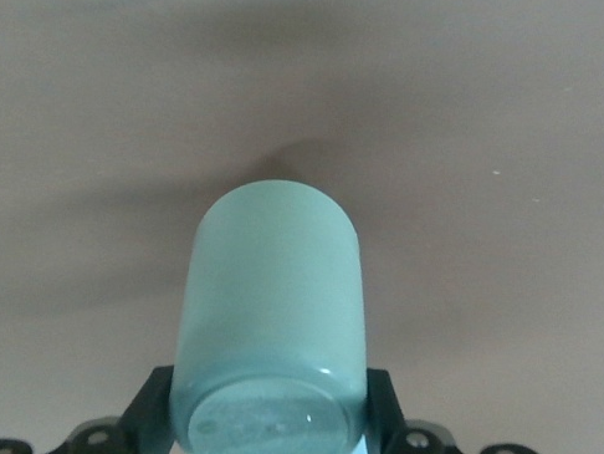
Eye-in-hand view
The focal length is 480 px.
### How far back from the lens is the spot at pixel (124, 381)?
Around 33.8 cm.

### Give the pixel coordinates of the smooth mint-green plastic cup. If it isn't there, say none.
(272, 327)

